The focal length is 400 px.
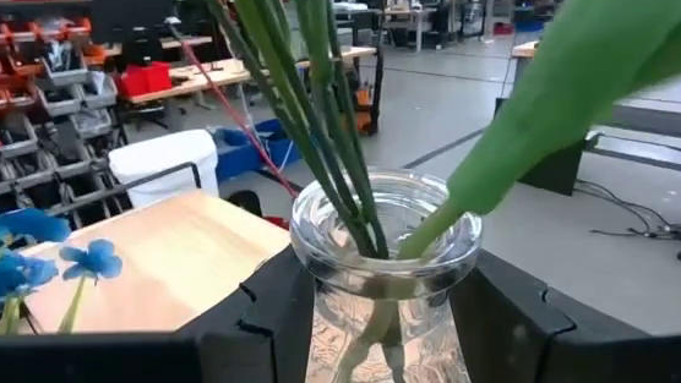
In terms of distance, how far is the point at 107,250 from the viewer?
262 millimetres

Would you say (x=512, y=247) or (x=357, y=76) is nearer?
(x=512, y=247)

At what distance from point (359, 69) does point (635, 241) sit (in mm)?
2312

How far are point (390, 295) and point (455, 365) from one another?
0.034 m

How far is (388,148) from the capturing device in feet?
10.053

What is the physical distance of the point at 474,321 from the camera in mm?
84

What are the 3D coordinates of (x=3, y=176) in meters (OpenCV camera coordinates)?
(-1.494, -0.065, 1.732)

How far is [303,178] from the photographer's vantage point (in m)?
2.654

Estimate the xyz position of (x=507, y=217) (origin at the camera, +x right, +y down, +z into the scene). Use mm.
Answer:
(921, 142, 2180)

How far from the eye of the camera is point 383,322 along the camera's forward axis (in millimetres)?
88

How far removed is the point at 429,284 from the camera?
0.081 meters

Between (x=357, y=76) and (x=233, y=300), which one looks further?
(x=357, y=76)

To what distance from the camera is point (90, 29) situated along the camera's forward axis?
5.812 feet

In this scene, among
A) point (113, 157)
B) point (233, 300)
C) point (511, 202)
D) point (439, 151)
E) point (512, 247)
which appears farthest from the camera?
point (439, 151)

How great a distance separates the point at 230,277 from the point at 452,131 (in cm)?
321.8

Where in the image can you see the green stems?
[312, 109]

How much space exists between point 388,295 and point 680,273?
7.116 feet

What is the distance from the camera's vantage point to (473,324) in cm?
8.4
